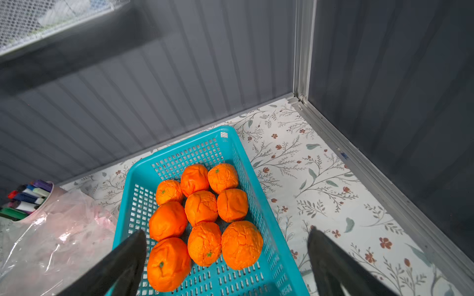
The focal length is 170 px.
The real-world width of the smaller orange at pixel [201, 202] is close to 6.4 cm.
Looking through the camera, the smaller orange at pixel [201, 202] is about 32.9 cm away.
